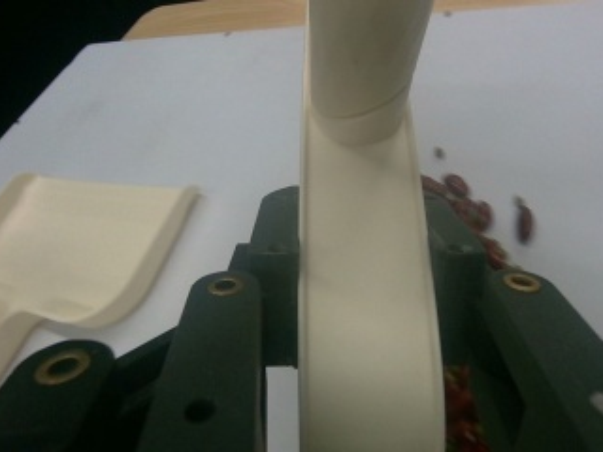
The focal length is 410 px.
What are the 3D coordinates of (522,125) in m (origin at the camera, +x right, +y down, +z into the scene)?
(0.121, -0.055, 0.217)

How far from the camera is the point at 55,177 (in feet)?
1.098

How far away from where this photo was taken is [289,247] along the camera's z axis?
82 millimetres

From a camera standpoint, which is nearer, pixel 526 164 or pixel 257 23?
pixel 526 164

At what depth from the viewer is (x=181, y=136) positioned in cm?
31.6

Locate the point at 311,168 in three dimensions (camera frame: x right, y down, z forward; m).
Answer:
(0.002, -0.013, 0.093)

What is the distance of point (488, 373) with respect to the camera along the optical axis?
0.072 m

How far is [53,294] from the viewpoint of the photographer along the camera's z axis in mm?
261

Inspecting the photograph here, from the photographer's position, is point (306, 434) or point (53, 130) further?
point (53, 130)

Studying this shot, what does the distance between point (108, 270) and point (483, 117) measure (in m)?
0.242

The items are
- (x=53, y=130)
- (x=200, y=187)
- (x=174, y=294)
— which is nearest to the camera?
(x=174, y=294)

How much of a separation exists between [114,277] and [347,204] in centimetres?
20.8

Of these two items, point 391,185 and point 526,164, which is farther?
point 526,164

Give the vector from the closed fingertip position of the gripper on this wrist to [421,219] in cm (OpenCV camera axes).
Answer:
(1.2, -0.8, -2.6)

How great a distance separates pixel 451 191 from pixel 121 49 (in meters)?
0.391

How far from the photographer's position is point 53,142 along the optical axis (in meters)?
0.371

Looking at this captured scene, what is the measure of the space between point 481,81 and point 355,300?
220 millimetres

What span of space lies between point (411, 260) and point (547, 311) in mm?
26

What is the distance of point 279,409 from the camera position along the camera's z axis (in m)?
0.178

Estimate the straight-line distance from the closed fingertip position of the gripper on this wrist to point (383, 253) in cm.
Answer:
2.9

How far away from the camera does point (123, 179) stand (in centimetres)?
30.9

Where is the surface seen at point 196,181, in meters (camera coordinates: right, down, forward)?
(-0.070, -0.030, 0.280)

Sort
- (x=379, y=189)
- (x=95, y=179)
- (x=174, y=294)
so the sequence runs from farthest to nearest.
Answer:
(x=95, y=179) > (x=174, y=294) > (x=379, y=189)

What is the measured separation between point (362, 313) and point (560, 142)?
0.607ft

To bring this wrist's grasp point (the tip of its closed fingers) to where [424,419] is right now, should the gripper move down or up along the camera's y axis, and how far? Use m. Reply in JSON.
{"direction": "down", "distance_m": 0.027}

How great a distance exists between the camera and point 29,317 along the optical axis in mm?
245

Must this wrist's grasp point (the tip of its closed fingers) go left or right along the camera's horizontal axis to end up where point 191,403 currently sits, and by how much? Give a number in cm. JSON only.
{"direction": "left", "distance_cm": 2.7}
